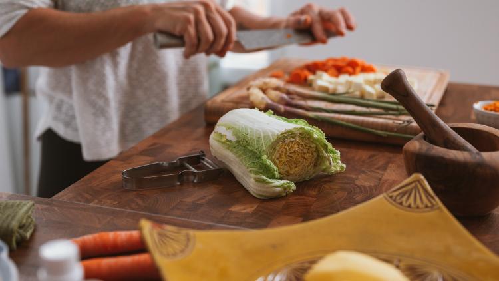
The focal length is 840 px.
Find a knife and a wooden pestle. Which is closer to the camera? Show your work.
Knife: at (249, 38), depth ≈ 136.7 cm
Wooden pestle: at (424, 114), depth ≈ 97.6 cm
Depths: 97.6 < 136.7
Closer: wooden pestle
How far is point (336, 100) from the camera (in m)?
1.26
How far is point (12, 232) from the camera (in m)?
0.87
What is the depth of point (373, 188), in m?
1.04
